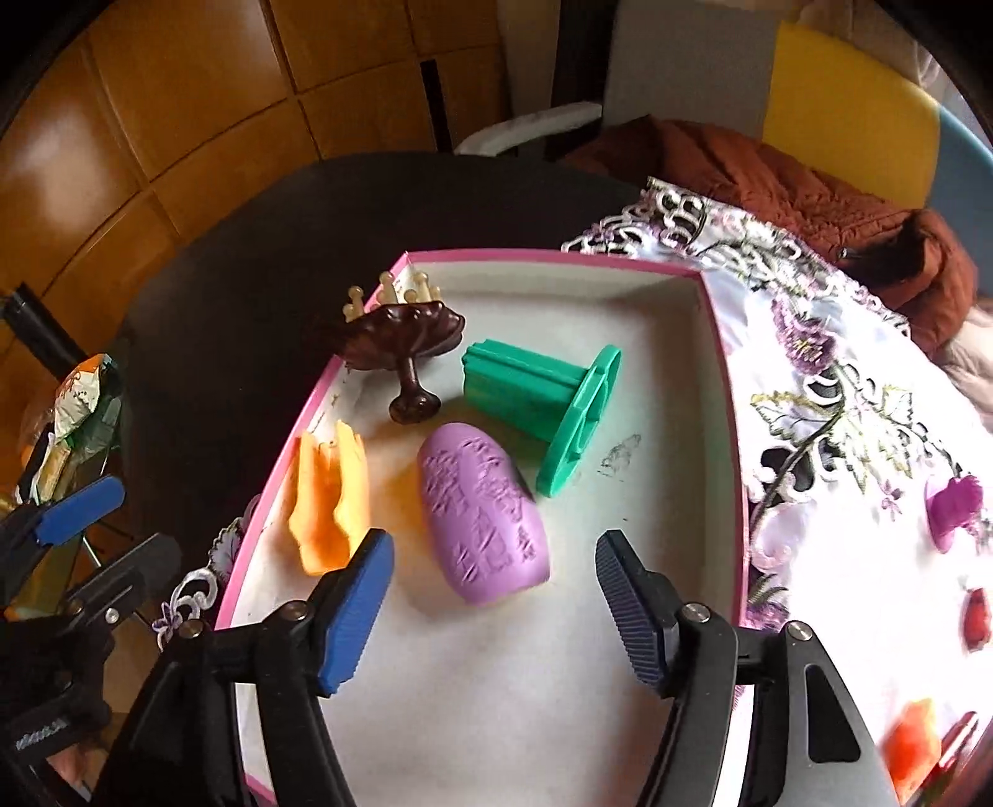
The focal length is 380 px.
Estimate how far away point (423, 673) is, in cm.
12.6
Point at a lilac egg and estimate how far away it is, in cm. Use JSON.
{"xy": [484, 522], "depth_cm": 12.9}
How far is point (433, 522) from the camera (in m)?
0.135
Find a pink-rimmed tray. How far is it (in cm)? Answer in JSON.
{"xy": [512, 701], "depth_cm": 11.7}
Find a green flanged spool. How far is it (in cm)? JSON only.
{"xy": [557, 401], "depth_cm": 14.2}
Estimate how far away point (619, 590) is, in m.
0.088
